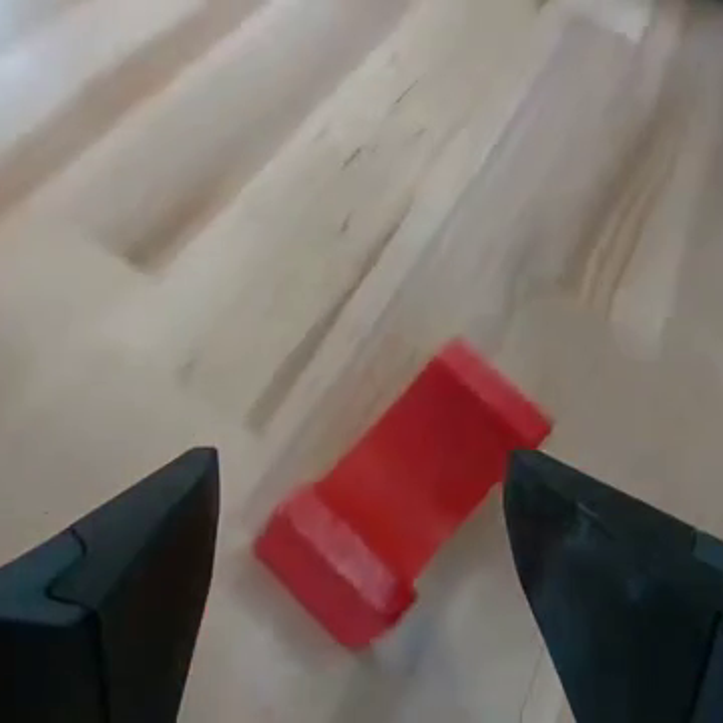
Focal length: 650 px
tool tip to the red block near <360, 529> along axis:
1.4cm
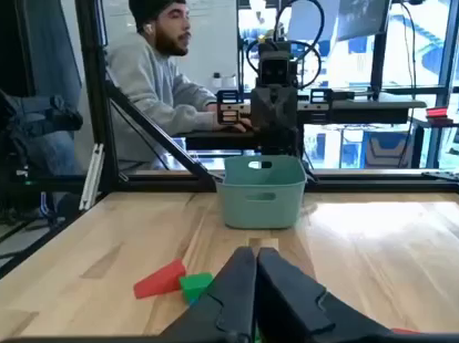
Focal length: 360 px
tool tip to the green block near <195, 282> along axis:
25.4cm
